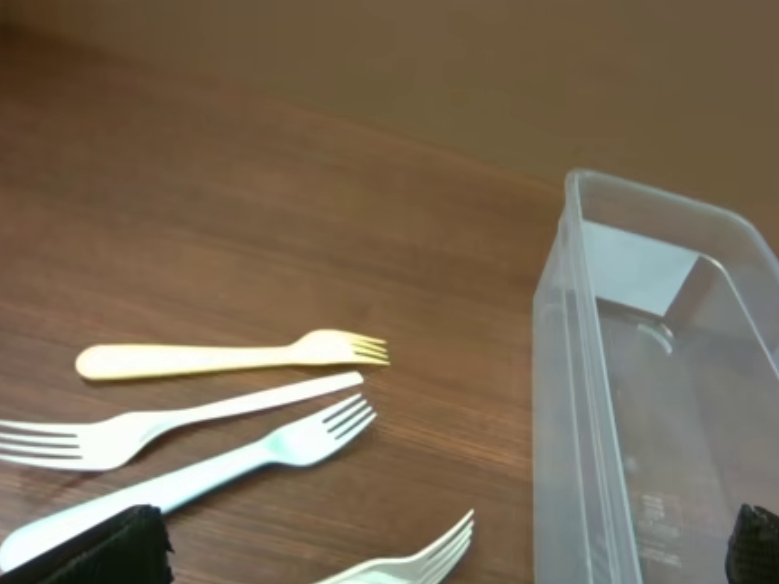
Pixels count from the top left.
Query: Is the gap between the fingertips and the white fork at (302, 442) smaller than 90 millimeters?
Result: no
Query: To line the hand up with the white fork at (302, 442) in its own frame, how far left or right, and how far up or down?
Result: left 72 millimeters and down 104 millimeters
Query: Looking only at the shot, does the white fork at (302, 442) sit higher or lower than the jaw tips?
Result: higher
